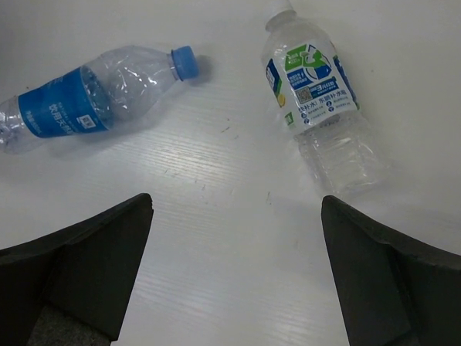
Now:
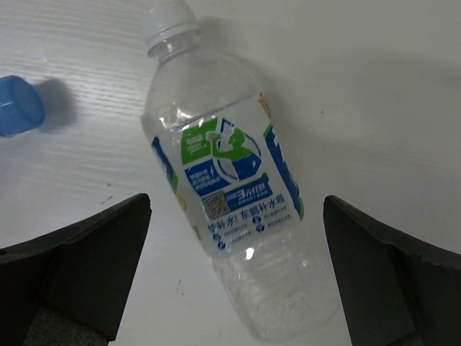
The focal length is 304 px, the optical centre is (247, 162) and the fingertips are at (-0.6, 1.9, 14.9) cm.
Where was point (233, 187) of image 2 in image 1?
[314, 84]
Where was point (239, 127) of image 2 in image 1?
[319, 50]
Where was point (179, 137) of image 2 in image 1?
[284, 56]
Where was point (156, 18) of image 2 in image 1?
[272, 4]
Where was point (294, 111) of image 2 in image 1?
[353, 71]
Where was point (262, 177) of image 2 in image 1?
[332, 78]
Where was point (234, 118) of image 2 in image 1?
[315, 45]
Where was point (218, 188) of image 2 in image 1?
[305, 85]
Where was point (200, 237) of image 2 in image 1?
[292, 120]
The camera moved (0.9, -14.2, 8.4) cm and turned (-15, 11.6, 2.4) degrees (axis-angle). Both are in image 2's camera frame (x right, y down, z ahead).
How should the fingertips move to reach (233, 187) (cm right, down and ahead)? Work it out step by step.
In image 1: (314, 84)
Lens distortion: small
With the camera's turn undone = (314, 84) rotated by (15, -11.6, -2.4) degrees = (250, -8)
Disparity in y = -8 − 187 = -195 px
Pixels from centre = -8 − 162 = -170 px
Depth = (focal length × move down − pixels from centre × move ahead) / disparity = (304 × (-14.2) − (-170) × 8.4) / (-195) = (-4316.8 − (-1428)) / (-195) = -2888.8 / (-195) = 14.8 cm
Right of the camera = (x − centre x) × depth / focal length = (233 − 247) × 14.8 / 304 = -0.7 cm
Down from the camera = (y − centre y) × depth / focal length = (187 − 162) × 14.8 / 304 = 1.2 cm
From the fingertips = (right, down, depth) − fingertips = (-0.7, 1.2, 14.8) − (-0.6, 1.9, 14.9) = (-0.1, -0.7, -0.1) cm
Between the fingers? yes
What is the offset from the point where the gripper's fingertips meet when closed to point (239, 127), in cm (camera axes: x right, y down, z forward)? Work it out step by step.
In image 1: (319, 50)
Lens distortion: small
With the camera's turn undone = (319, 50) rotated by (15, -11.6, -2.4) degrees = (255, -50)
Disparity in y = -50 − 127 = -177 px
Pixels from centre = -50 − 162 = -212 px
Depth = (focal length × move down − pixels from centre × move ahead) / disparity = (304 × (-14.2) − (-212) × 8.4) / (-177) = (-4316.8 − (-1780.8)) / (-177) = -2536 / (-177) = 14.3 cm
Right of the camera = (x − centre x) × depth / focal length = (239 − 247) × 14.3 / 304 = -0.4 cm
Down from the camera = (y − centre y) × depth / focal length = (127 − 162) × 14.3 / 304 = -1.6 cm
From the fingertips = (right, down, depth) − fingertips = (-0.4, -1.6, 14.3) − (-0.6, 1.9, 14.9) = (0.2, -3.5, -0.6) cm
Between the fingers? no
